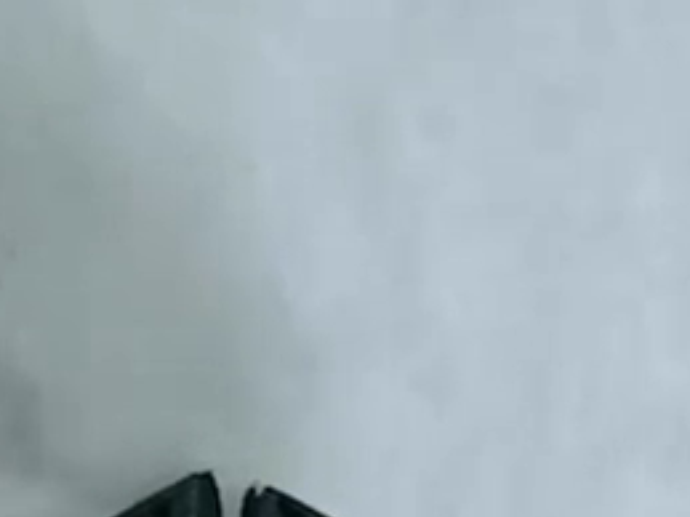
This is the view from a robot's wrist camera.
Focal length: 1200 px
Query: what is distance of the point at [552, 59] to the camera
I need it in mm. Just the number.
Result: 115
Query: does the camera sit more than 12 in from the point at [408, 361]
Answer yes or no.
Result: No.
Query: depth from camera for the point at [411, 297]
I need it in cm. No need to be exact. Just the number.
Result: 12
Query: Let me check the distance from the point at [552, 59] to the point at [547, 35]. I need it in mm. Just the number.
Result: 2
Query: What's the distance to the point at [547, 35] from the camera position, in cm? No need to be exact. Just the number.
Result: 11
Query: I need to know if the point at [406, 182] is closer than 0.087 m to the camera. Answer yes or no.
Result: No.
